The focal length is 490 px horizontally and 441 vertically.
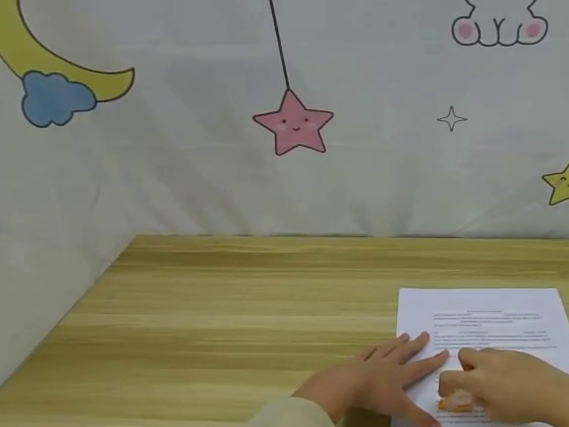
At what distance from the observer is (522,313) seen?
565mm

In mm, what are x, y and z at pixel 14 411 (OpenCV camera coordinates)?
(-268, 230, 602)

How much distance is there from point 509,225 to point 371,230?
0.22 m

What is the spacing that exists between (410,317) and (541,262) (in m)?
0.23

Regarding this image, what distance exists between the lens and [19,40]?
0.68 metres

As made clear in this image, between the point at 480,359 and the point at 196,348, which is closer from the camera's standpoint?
the point at 480,359

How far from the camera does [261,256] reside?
2.537 ft

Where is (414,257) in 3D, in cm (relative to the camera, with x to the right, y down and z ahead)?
(19.1, 7.3, 71.6)

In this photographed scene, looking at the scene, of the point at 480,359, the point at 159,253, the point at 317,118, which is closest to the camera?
the point at 480,359

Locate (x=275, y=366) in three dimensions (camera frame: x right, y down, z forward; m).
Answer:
(-0.009, 0.193, 0.574)

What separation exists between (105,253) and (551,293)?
2.072 ft

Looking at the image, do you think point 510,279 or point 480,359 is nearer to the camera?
point 480,359

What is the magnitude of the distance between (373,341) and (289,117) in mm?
350

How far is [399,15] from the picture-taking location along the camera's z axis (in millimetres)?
586

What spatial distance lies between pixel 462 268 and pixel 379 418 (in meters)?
0.29

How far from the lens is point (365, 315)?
24.35 inches

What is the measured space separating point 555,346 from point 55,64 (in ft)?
2.37

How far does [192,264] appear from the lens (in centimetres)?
78.2

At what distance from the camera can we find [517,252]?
26.98 inches

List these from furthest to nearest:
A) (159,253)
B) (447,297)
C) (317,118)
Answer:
(159,253), (317,118), (447,297)

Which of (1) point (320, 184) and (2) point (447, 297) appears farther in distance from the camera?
(1) point (320, 184)

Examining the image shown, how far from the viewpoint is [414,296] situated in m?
0.63

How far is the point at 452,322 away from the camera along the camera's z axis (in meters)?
0.58
